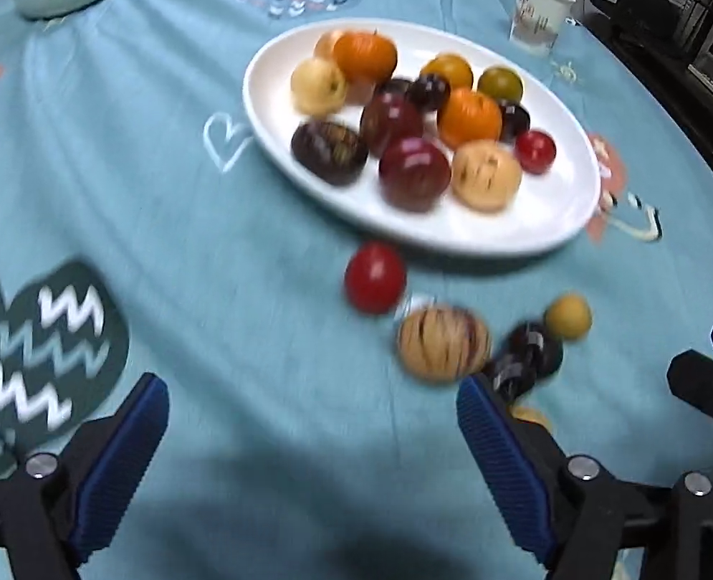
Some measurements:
- Would you say pixel (333, 170) sits under 33 centimetres away from the camera? Return a boolean.
= true
- Let me know the depth of pixel (393, 1). I need it in centimetres. Roughly is fine. Digits only.
= 44
- How far apart, point to point, are pixel (508, 97) and pixel (86, 150)? I need it in centimetres. Roughly is fine. Digits only.
= 31
- Depth reading at pixel (86, 150)? I need it in centimetres. Roughly is fine. Digits only.
= 24
- Camera-to-pixel (671, 252) range? I need it in centimetres. Roughly is fine. Digits only.
= 29
- Nearer to camera: pixel (508, 97), or pixel (142, 421)?
= pixel (142, 421)
